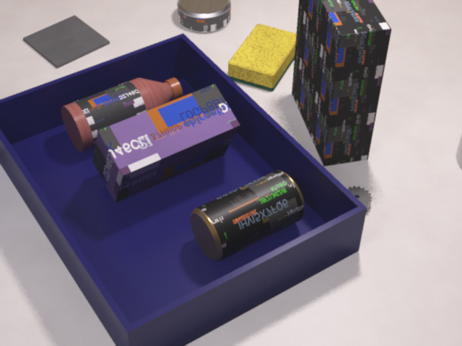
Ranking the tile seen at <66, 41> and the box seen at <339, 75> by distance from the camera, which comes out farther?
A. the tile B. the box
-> A. the tile
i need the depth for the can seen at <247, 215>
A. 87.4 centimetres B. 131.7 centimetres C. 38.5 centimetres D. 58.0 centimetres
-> A. 87.4 centimetres
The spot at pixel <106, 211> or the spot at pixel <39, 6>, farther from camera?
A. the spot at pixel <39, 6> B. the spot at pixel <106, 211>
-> A. the spot at pixel <39, 6>
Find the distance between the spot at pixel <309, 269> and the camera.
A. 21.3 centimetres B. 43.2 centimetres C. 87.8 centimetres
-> C. 87.8 centimetres
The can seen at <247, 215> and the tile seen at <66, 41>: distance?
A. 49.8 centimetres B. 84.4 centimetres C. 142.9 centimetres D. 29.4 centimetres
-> A. 49.8 centimetres
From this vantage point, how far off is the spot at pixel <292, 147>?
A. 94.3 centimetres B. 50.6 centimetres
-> A. 94.3 centimetres
